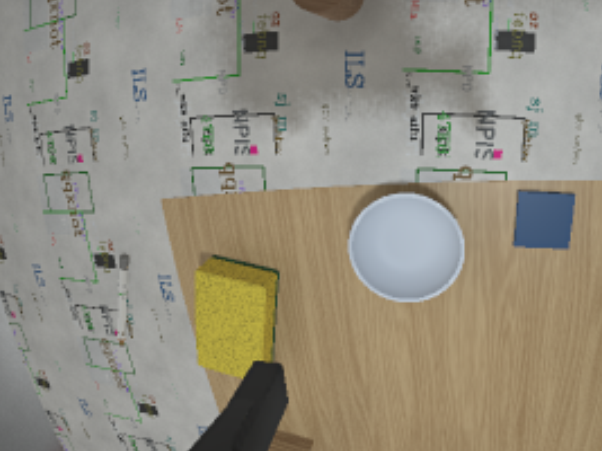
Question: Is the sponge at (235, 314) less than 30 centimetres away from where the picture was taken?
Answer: nope

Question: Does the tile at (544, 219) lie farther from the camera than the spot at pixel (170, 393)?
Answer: nope

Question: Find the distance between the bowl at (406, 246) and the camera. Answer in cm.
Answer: 38.1 centimetres

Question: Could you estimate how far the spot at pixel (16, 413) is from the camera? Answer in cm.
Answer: 194.2 centimetres

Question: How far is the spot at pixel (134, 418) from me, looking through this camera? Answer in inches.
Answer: 22.4 inches

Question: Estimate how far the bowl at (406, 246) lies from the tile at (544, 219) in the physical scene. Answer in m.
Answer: 0.115 metres

